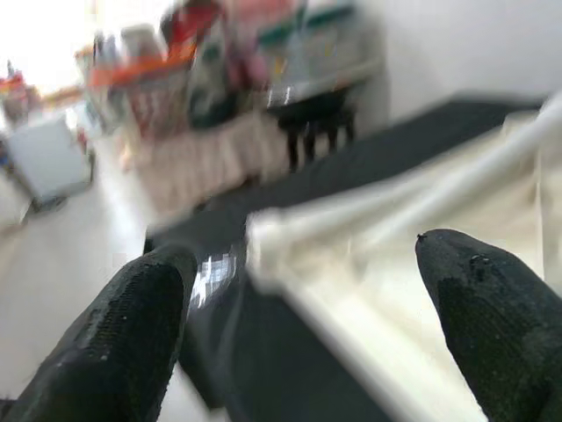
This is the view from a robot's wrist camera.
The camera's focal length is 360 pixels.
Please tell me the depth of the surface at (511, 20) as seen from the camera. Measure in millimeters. 811 mm
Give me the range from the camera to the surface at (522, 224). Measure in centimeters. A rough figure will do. 40 cm
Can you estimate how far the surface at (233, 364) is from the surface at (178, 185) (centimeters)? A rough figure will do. 95 cm
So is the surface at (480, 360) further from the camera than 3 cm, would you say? yes
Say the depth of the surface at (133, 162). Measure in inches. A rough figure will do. 44 in
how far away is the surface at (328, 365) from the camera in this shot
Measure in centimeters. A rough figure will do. 32 cm
